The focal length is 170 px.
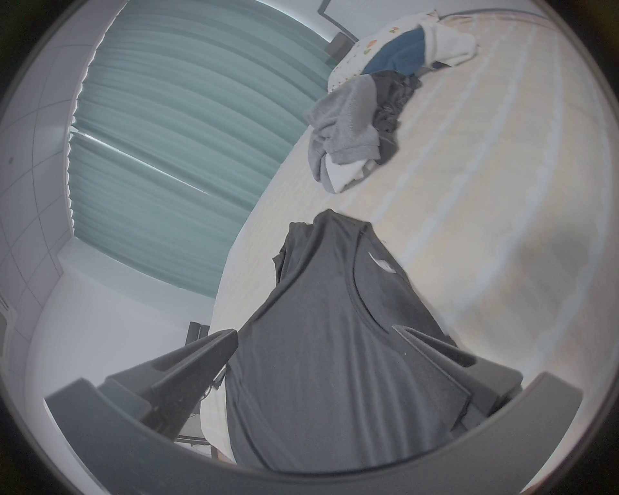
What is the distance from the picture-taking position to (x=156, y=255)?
1666mm

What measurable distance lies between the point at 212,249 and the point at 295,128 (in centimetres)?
155.4

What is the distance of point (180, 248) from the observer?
5.593 feet

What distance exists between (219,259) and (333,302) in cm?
205.3

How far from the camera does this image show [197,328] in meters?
1.883

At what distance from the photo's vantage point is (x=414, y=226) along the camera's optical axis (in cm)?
17.1

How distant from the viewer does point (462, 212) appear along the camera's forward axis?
128 mm

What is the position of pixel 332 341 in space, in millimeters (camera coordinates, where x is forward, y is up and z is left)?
(197, -121, -29)

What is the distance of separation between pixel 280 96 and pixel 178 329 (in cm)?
289.2

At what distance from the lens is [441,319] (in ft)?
0.377

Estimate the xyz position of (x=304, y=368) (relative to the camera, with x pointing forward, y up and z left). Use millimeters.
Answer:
(211, -175, 7)

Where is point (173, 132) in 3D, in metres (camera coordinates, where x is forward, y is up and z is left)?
(0.976, 0.959, 1.134)

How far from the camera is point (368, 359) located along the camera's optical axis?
0.150m

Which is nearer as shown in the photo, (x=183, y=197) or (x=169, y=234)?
(x=183, y=197)

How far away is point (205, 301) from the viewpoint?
2.247m

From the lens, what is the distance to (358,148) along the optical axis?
22.3 centimetres

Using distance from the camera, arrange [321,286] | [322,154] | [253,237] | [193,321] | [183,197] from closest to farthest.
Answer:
[321,286]
[322,154]
[253,237]
[183,197]
[193,321]

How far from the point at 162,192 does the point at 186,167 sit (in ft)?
1.295

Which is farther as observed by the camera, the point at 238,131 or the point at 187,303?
the point at 187,303

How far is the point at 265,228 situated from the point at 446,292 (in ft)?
2.172

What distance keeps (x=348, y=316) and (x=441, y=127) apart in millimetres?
297

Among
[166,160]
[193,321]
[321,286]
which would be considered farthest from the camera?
[193,321]

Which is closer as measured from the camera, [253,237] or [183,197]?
[253,237]
